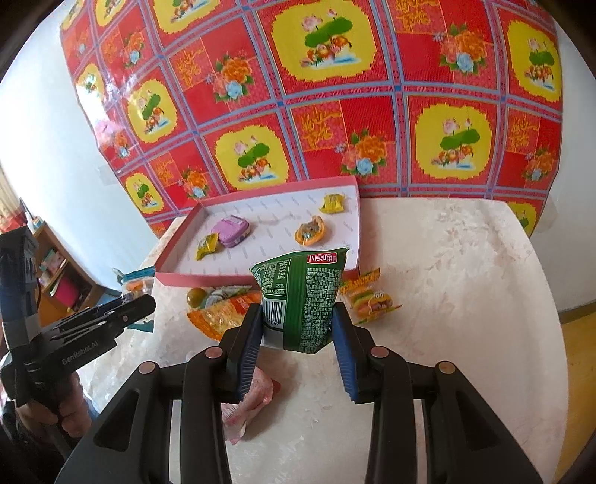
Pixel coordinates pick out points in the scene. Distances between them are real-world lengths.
I'd like to know the distance between the point at (247,150) and the point at (437,90). No need to be exact.
Answer: Straight line: 27 cm.
Estimate, in the real 3D scene, the distance from the point at (140,336) to the point at (190,235). No need to be exact.
Answer: Estimated: 19 cm.
Which of the two, the point at (371,378) or the point at (437,90), is further from the camera?
Answer: I'd go with the point at (437,90).
What's the straight distance from the point at (489,287) over to the point at (371,378)? No need to be exact.
Answer: Looks like 19 cm.
From the camera's viewpoint, is the point at (247,150) closer in than the point at (163,204)? Reply YES or NO.
Answer: YES.
I want the one farther from the camera, the point at (190,235) or the point at (140,336).
Answer: The point at (190,235) is deeper.
